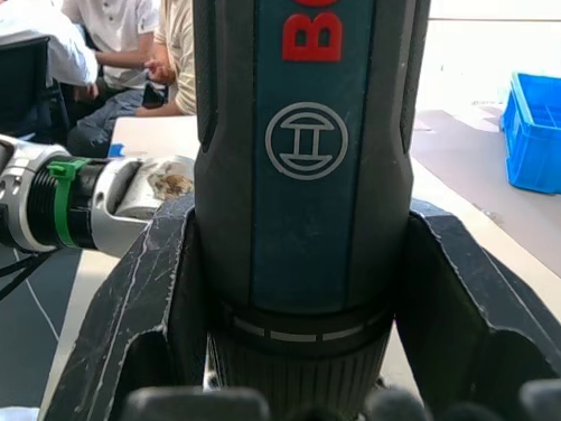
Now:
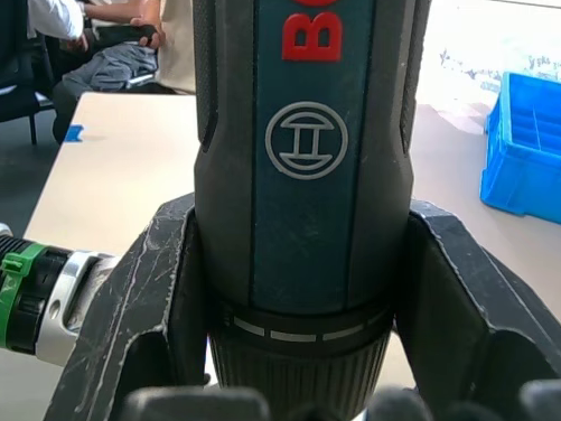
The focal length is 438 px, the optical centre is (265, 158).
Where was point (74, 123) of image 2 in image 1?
[114, 142]
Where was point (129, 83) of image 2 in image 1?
hidden
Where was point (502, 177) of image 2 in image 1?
[528, 158]
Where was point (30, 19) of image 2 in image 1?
[49, 68]
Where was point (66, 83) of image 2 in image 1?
[81, 127]
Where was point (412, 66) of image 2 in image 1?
on the gripper
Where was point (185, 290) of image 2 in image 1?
on the gripper
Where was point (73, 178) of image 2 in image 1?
hidden
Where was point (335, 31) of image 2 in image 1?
on the gripper
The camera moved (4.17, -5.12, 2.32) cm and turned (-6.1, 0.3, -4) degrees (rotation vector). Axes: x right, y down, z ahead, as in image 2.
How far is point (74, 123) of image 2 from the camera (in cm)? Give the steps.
Match in image 1: (114, 142)
Lens distortion: small
Corrected for the turn = (114, 142) rotated by (6.1, -0.3, 4) degrees = (113, 84)
Parallax in x = 113 - 74 = 39 px
Pixels from centre = 113 - 265 = -152 px
Depth = (focal length × move right - pixels from centre × move ahead) / parallax = (438 × 4.17 - (-152) × 2.32) / 39 = (1826.46 - (-352.64)) / 39 = 2179.1 / 39 = 55.9 cm
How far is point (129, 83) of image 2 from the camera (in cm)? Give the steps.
Match in image 1: hidden, so can't triangulate
Depth by eye ≈ 148.3 cm
